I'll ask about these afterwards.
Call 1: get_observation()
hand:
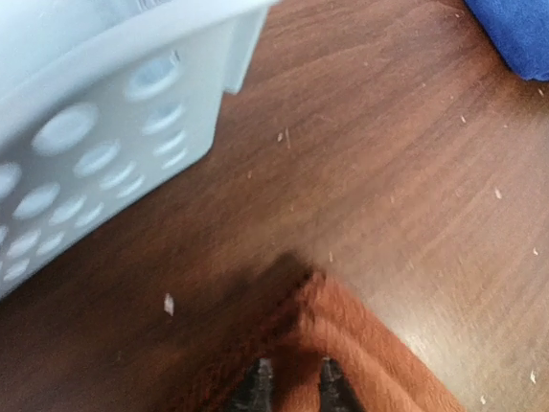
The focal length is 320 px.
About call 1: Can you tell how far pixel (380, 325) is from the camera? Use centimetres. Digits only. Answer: 10.9
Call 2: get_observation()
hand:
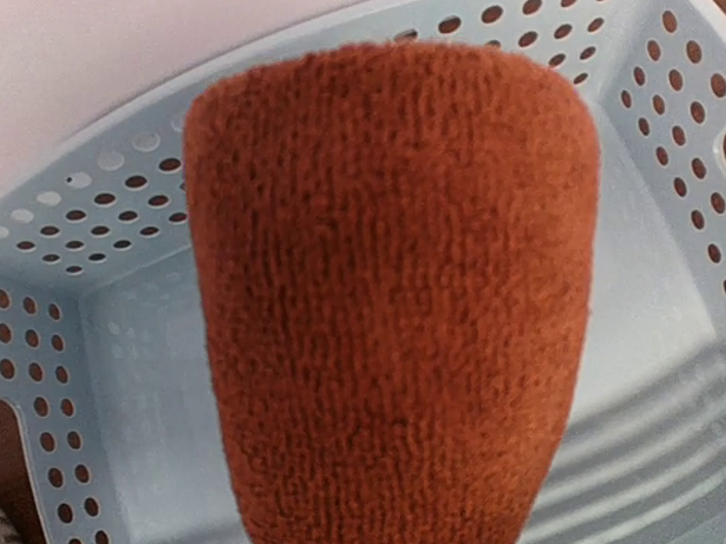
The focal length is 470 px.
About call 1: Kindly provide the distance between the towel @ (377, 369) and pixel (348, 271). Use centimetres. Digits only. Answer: 3.9
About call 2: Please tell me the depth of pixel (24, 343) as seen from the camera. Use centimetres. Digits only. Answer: 17.6
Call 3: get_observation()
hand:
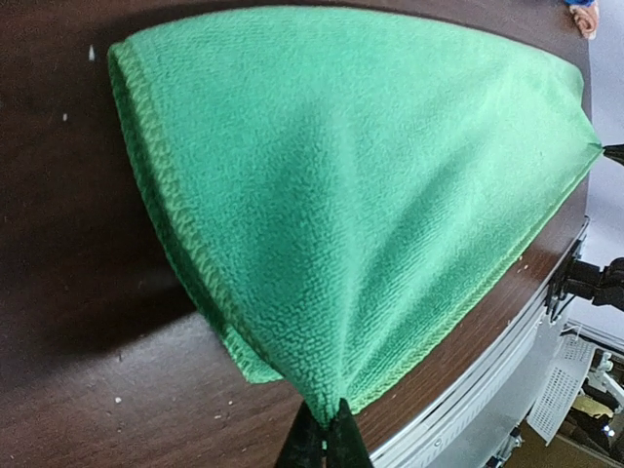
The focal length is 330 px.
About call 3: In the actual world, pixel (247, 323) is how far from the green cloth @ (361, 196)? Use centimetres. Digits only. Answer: 7.4
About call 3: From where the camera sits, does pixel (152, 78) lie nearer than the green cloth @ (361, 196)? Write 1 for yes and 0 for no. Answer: 1
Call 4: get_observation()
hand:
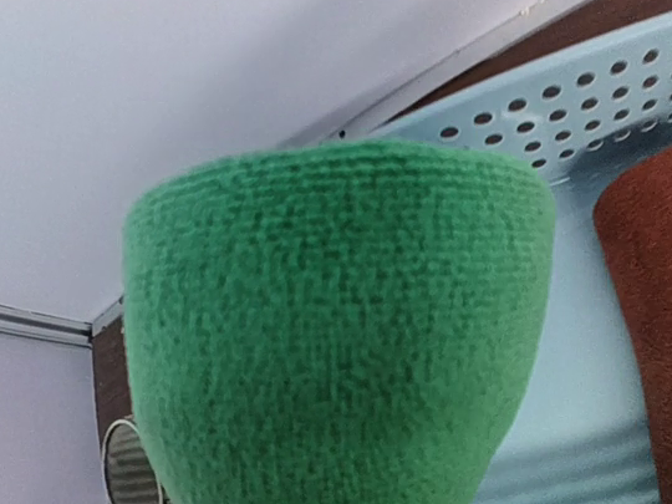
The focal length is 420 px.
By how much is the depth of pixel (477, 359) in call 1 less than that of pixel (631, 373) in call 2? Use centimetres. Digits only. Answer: 3.1
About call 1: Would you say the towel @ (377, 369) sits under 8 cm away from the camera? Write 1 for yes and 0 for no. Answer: 0
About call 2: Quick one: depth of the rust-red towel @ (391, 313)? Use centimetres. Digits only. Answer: 5.0
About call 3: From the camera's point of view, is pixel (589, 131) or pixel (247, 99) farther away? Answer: pixel (589, 131)
